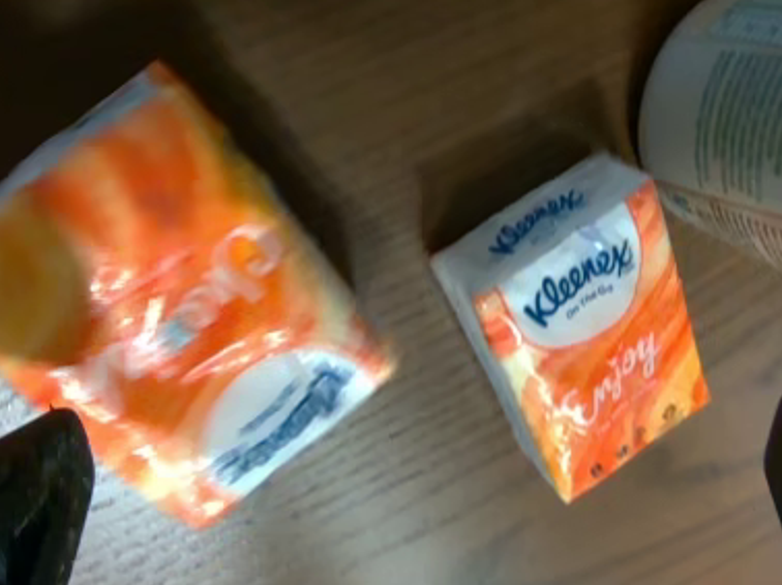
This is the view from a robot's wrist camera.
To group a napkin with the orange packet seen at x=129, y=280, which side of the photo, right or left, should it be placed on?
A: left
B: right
A: left
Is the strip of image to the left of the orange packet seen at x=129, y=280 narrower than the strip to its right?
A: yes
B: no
A: yes
